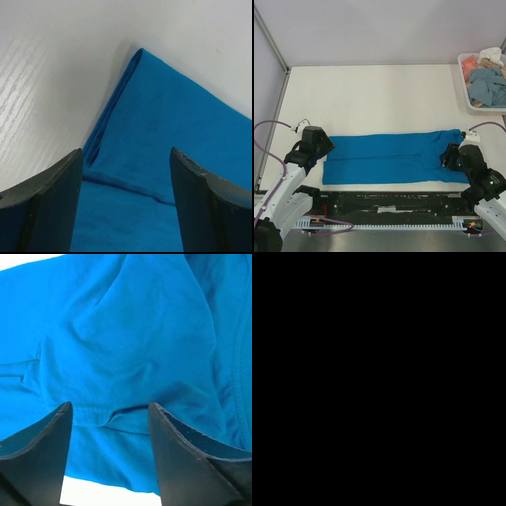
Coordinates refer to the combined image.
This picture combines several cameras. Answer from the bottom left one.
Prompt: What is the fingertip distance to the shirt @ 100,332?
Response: It measures 3.8 in.

